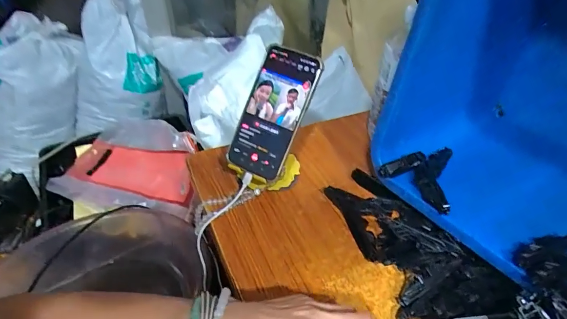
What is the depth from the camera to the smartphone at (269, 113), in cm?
47.0
